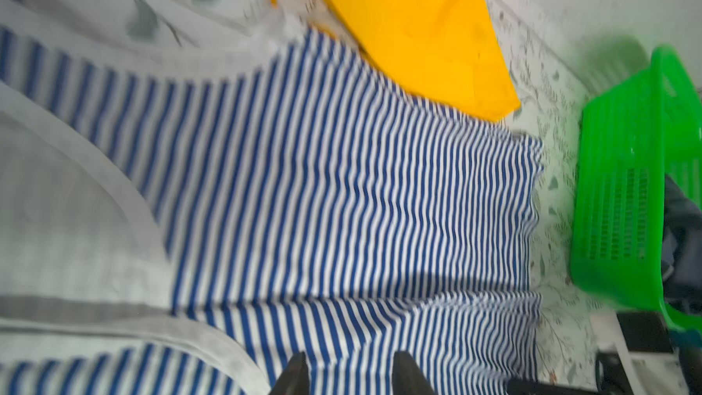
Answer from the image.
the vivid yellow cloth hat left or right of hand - Right
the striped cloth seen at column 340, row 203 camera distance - 219 mm
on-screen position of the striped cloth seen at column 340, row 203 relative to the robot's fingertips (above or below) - Above
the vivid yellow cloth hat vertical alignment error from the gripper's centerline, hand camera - Up by 123 mm
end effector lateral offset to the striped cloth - Left by 10 mm
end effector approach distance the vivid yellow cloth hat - 239 mm
